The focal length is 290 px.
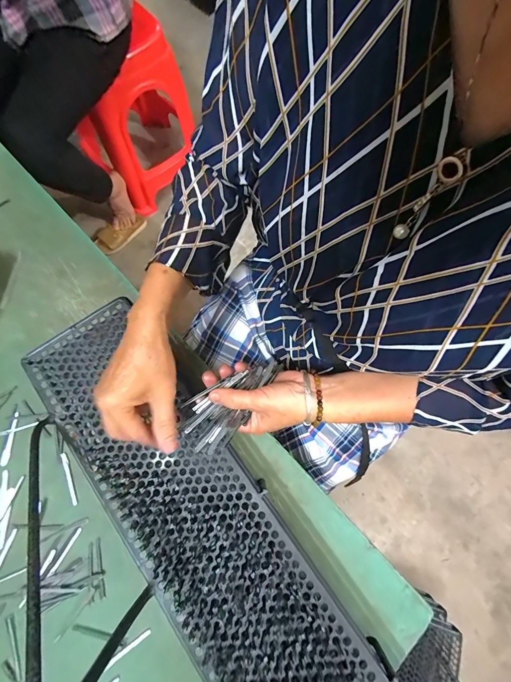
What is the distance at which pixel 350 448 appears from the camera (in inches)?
17.61

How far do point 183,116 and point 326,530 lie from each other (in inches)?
51.29

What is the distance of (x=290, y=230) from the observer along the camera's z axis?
0.273 metres

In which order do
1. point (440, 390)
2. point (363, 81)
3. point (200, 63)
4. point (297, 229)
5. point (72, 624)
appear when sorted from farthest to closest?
point (200, 63), point (72, 624), point (440, 390), point (297, 229), point (363, 81)

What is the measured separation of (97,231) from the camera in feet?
3.896

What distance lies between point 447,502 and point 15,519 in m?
1.167

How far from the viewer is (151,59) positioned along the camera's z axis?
2.789 feet

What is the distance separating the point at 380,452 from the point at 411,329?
0.304 meters

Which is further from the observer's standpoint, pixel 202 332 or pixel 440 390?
pixel 202 332

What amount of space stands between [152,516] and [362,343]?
28.6 centimetres

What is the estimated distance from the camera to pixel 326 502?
1.259 ft

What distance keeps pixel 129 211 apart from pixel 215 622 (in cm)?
125.6

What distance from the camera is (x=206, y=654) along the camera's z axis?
0.281 meters

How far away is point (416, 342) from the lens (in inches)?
9.17

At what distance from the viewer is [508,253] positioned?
162 mm

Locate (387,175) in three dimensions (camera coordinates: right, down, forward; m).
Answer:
(0.087, -0.110, 0.192)

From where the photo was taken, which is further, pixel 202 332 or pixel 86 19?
pixel 86 19

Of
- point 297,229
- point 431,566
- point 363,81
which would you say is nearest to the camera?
point 363,81

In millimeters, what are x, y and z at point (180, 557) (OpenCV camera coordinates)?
(-79, 228, 306)

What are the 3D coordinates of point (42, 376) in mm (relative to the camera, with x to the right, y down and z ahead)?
(-258, 43, 351)

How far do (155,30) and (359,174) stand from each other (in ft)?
3.447

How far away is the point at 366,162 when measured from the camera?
0.643 feet
